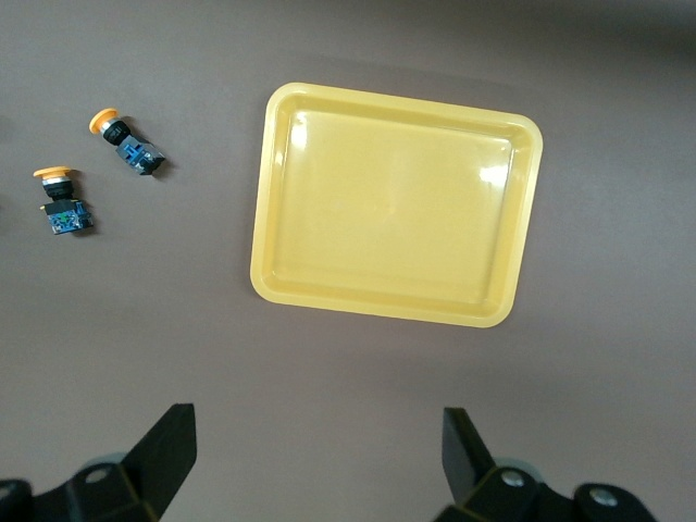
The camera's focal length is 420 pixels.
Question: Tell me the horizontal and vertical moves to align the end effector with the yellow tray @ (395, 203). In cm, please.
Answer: 7.2 centimeters right, 9.1 centimeters up.

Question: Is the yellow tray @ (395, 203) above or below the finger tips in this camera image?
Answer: Above.

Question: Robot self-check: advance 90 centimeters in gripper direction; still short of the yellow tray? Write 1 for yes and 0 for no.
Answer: 0

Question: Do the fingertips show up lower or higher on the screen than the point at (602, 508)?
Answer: Higher.

